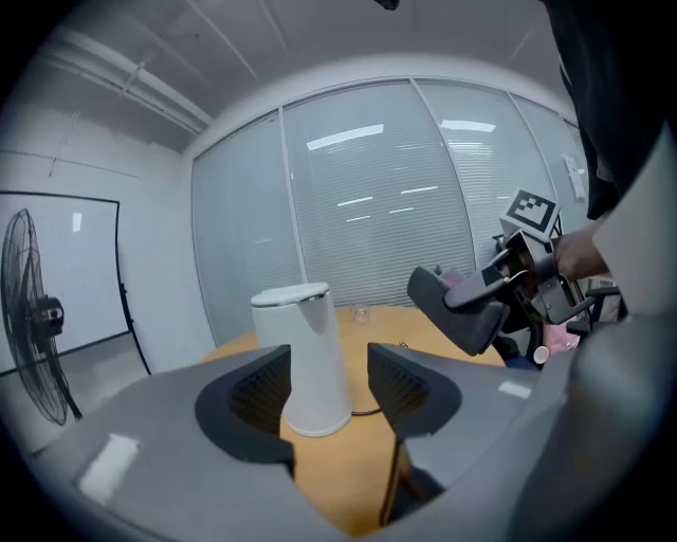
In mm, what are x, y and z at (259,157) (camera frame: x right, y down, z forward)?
(-607, -881, 1028)

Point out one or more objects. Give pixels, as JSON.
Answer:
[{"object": "kettle", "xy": [302, 355]}]

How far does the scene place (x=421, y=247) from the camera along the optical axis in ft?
2.936

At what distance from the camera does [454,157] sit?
80.2cm

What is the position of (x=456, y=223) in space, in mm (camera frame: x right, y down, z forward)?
(742, -286, 843)

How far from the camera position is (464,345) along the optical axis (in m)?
0.157

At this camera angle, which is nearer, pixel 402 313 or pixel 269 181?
pixel 402 313

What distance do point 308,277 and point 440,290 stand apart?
0.904 meters

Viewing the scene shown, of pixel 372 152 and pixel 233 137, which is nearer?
pixel 372 152

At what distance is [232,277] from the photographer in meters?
1.131

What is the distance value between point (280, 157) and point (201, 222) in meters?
0.924

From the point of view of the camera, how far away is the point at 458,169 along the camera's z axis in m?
0.804

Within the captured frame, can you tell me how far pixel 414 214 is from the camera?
0.891 meters

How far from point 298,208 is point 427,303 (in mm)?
1010

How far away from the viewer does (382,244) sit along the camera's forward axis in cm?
93.8

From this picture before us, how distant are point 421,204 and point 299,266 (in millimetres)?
862

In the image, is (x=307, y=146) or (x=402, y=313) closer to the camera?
(x=402, y=313)

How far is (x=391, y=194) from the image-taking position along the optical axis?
908 millimetres
